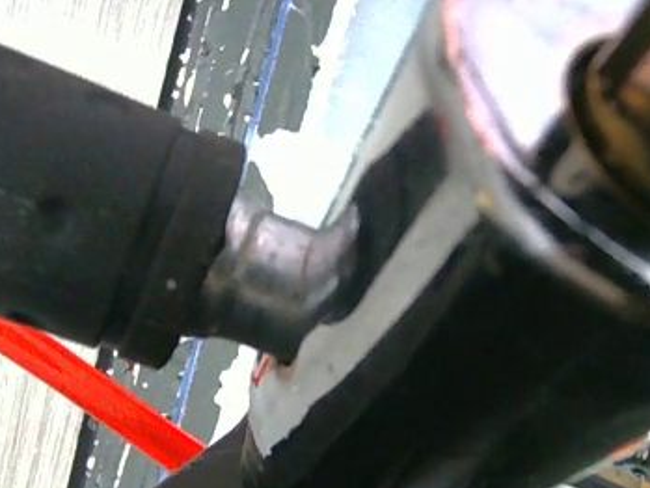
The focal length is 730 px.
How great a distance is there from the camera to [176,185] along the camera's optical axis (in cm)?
6.5

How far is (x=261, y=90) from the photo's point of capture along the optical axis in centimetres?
34.9

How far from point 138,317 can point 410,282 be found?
27 millimetres

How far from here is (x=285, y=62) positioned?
0.358 m

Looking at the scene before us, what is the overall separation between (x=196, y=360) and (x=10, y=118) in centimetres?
32.7

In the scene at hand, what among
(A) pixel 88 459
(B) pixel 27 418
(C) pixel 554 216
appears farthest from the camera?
(A) pixel 88 459

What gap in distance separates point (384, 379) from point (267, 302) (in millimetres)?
15

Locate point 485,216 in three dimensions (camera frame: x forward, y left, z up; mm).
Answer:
(41, -9, 1)

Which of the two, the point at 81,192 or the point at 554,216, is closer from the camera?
the point at 554,216

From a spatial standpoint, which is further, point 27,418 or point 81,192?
point 27,418

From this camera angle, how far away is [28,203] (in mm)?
61

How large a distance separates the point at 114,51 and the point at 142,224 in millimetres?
216

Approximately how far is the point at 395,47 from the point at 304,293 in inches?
16.95

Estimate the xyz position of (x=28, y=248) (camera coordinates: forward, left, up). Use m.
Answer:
(0.061, 0.024, 0.000)

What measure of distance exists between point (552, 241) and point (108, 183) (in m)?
0.039

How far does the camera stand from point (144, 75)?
27.8cm

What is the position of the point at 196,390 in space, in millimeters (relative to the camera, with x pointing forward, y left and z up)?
(387, 68, -78)

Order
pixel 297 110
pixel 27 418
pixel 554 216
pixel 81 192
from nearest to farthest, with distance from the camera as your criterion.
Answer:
1. pixel 554 216
2. pixel 81 192
3. pixel 27 418
4. pixel 297 110

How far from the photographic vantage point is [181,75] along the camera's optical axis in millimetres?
298

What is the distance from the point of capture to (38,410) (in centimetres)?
28.5

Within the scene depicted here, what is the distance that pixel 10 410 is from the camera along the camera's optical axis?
272 mm

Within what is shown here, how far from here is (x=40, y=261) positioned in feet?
0.201
